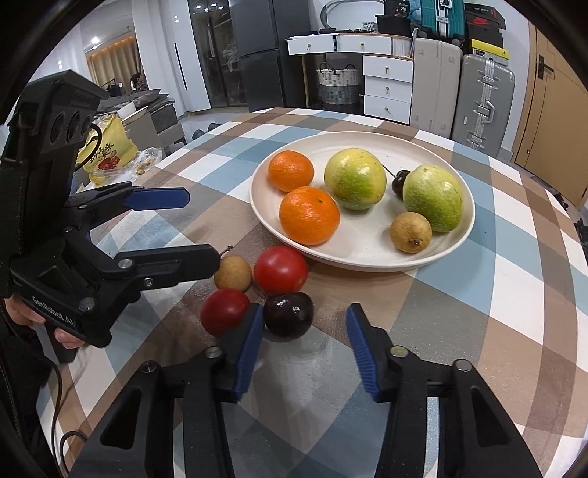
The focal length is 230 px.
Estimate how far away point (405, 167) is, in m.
0.220
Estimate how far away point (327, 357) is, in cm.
11.7
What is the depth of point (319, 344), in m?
0.122
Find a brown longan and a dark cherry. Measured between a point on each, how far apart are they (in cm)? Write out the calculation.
Brown longan: at (233, 273), depth: about 13.1 cm
Dark cherry: at (289, 314), depth: about 11.2 cm
Gap in the image plane: about 4.0 cm
Depth gap = 13.1 - 11.2 = 1.9 cm
Distance = sqrt(gap in the image plane^2 + depth gap^2) = sqrt(4.0^2 + 1.9^2) = 4.4 cm
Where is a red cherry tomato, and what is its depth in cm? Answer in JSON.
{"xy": [225, 311], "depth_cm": 11.2}
